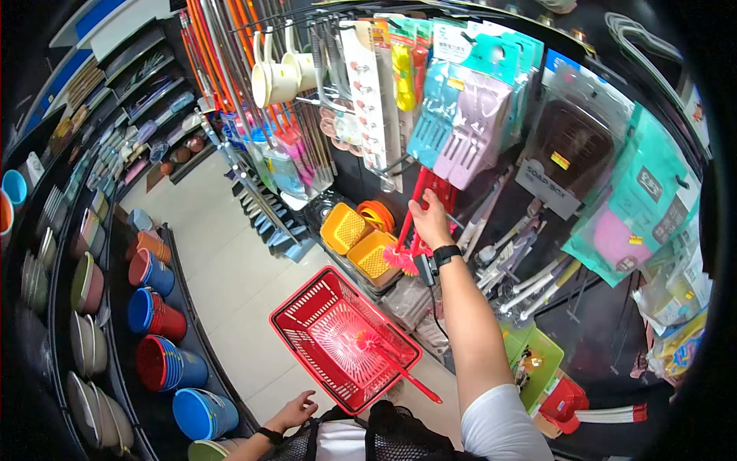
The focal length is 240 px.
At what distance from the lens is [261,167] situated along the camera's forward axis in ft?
4.514

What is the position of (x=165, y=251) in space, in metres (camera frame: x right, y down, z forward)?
(-1.821, 0.296, 1.669)

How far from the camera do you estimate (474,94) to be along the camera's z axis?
22.0 cm

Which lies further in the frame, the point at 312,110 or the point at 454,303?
the point at 312,110

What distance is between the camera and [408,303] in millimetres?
1064

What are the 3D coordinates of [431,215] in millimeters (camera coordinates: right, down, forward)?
(153, -9, 478)

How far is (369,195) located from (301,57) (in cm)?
98.6

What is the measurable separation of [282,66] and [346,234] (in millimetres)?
917

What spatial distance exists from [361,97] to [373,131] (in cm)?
8.8

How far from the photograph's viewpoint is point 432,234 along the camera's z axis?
45.8 centimetres

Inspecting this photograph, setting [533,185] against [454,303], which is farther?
[454,303]

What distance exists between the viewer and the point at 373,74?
1.207 ft

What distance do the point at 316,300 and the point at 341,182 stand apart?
2.669 ft

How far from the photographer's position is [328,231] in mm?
1292

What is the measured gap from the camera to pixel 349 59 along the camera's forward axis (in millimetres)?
374

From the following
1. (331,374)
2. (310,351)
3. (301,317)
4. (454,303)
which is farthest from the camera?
(301,317)

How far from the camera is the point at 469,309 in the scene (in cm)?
32.6

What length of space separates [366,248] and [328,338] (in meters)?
0.489

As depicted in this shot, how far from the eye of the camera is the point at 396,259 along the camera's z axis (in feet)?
2.729

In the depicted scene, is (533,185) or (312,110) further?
(312,110)

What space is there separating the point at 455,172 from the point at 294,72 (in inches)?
25.10

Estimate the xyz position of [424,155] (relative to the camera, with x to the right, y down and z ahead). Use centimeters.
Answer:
(9.3, -9.0, 31.3)

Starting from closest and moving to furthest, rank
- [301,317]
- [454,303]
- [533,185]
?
[533,185] < [454,303] < [301,317]
